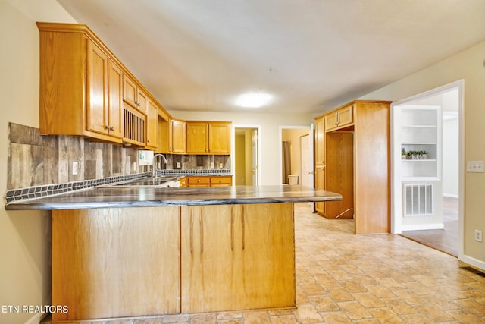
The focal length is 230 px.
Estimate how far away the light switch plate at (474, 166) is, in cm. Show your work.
Edges: (466, 166), (484, 166)
Actual size ≈ 21.0 cm
Size in pixels = 484 - 466 = 18 px
Depth = focal length * actual size / size in pixels = 230 * 21.0 / 18 = 268.3 cm
